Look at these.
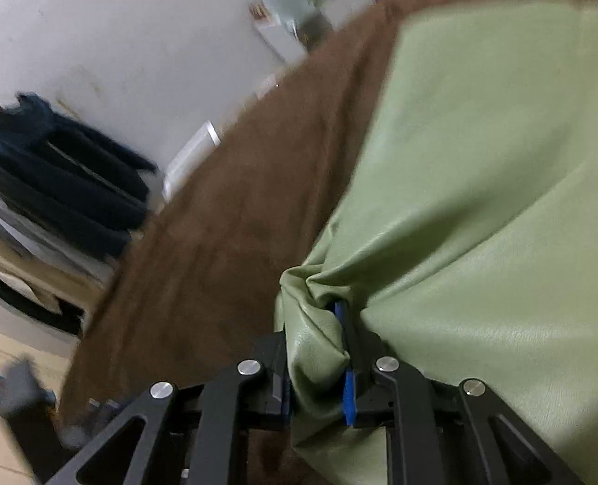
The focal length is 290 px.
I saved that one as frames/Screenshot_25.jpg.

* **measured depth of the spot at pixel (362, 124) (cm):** 23.3
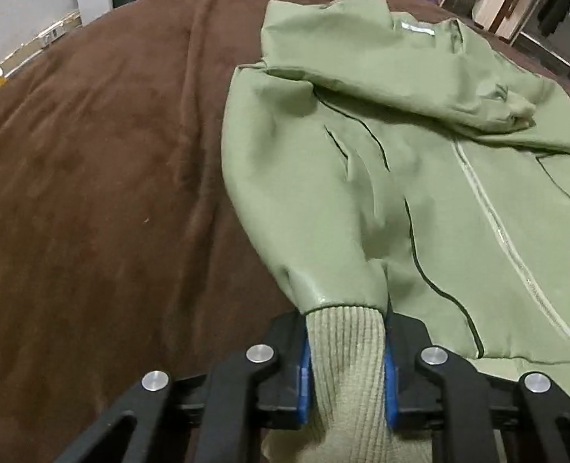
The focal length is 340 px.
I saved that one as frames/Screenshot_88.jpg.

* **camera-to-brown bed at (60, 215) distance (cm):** 24.9
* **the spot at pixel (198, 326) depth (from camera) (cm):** 23.4
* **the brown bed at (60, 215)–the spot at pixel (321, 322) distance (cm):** 25.9
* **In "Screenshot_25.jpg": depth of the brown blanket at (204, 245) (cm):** 28.6
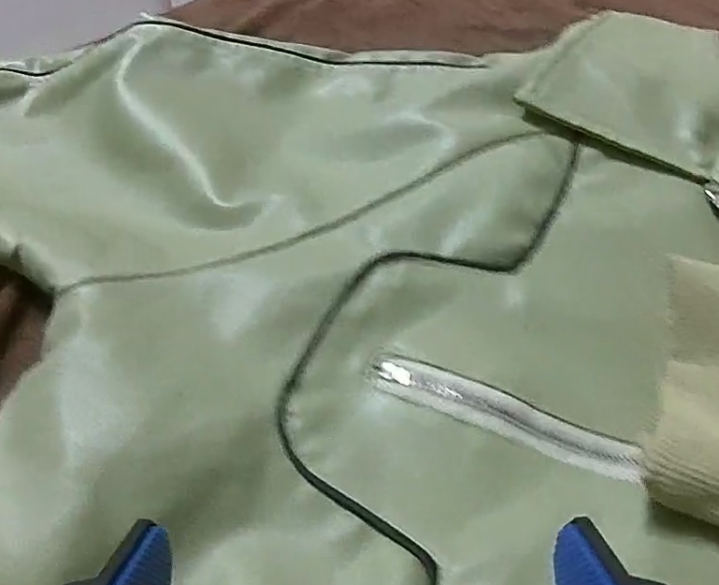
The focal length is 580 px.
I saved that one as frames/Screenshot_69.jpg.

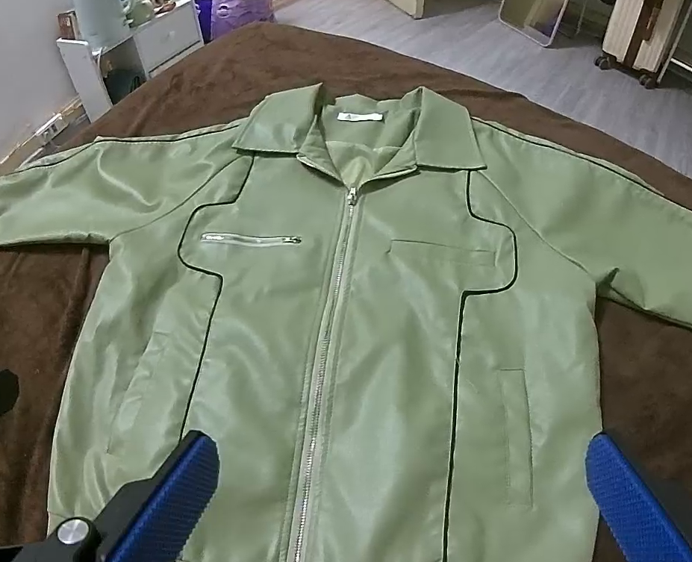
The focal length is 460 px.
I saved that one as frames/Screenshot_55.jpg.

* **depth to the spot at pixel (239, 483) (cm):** 36.0
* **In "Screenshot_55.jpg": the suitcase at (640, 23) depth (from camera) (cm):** 132.4
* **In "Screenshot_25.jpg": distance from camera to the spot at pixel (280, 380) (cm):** 7.7
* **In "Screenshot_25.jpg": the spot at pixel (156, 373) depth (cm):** 25.8
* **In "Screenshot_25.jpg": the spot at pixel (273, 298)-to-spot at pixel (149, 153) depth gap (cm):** 84.8
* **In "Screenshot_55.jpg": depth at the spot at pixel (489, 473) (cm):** 35.9
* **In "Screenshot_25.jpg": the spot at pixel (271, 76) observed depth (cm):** 112.1
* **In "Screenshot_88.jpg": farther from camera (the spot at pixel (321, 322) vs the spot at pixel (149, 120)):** spot at pixel (149, 120)
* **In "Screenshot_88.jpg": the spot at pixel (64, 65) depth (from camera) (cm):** 32.8
